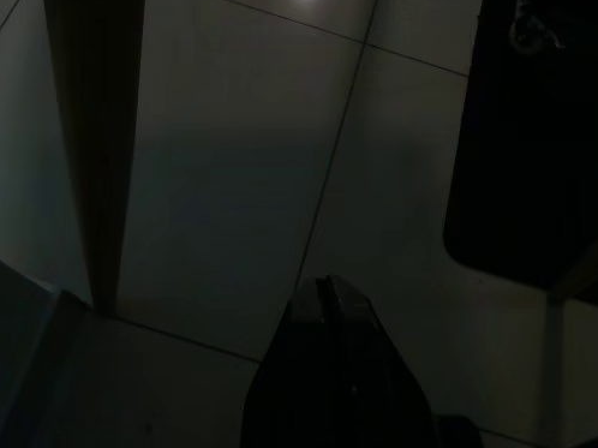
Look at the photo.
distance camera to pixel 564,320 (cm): 71.7
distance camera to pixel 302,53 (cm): 83.2
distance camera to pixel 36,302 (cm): 48.9
